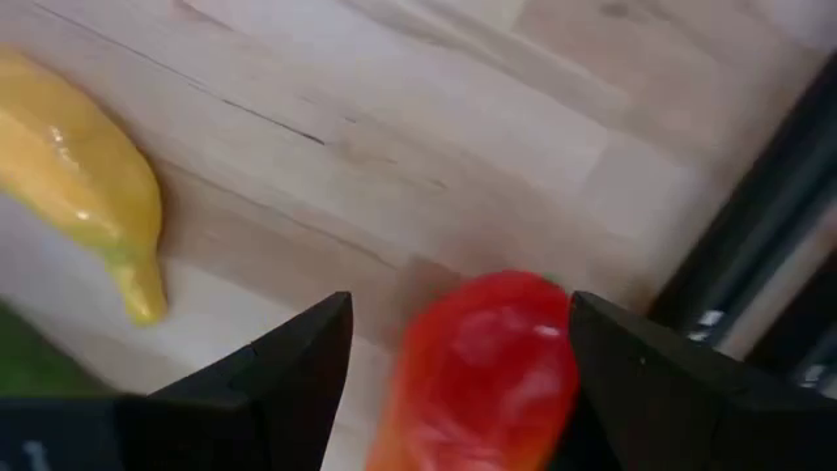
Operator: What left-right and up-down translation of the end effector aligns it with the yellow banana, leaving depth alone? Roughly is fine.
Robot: Shift it 5 in left and 1 in up.
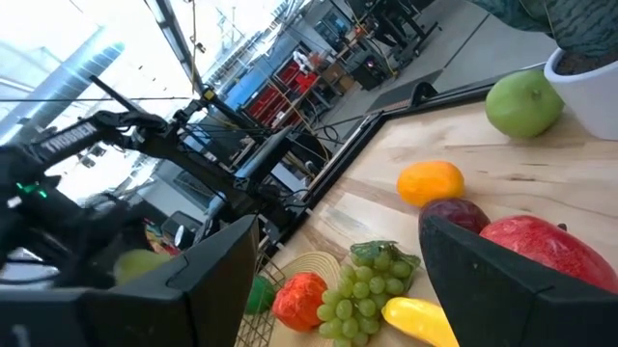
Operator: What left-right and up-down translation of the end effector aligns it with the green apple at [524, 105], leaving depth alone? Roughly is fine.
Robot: Shift it 8 in right and 0 in up.
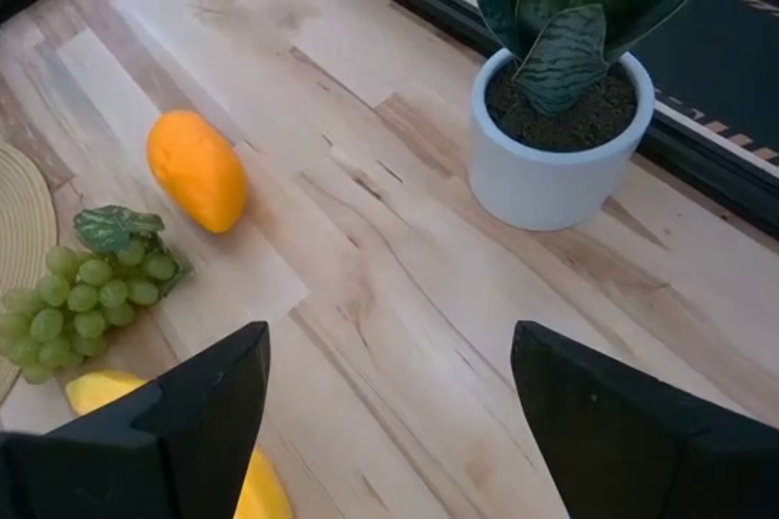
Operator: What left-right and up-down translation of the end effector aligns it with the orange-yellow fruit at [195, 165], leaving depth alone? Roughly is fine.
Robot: Shift it 5 in left and 0 in up.
